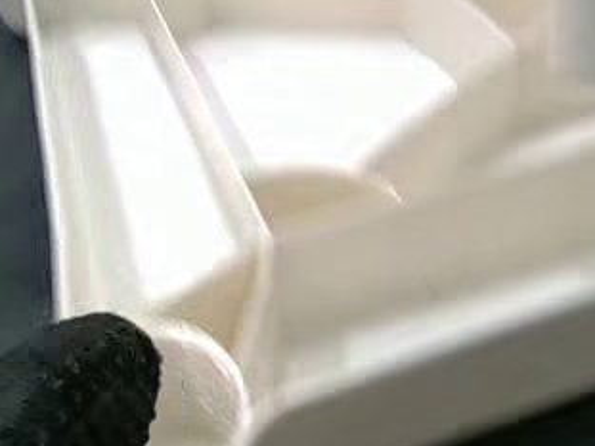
[INFO] camera range to the spot at pixel <16, 391>: 7.4 cm
[INFO] camera depth of the spot at pixel <211, 87>: 31.5 cm
[INFO] measured depth of the spot at pixel <494, 152>: 24.2 cm
[INFO] the spot at pixel <375, 219> range from camera: 17.9 cm
